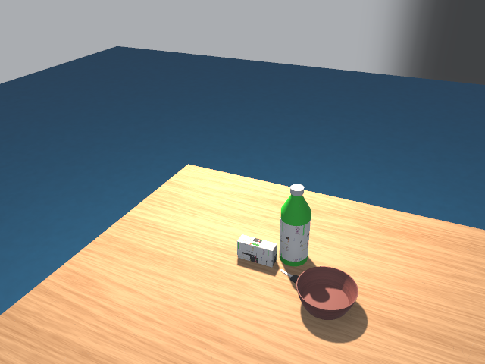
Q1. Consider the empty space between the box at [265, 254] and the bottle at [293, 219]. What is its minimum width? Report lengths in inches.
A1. 0.3

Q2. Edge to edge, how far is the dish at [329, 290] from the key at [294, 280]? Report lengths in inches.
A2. 1.1

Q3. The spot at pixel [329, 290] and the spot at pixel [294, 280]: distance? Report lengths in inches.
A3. 3.2

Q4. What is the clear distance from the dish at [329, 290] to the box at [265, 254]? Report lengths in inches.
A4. 3.6

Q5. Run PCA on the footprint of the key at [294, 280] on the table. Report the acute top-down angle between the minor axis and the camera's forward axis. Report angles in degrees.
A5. 45

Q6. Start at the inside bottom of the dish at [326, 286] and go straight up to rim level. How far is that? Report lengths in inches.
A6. 1.5

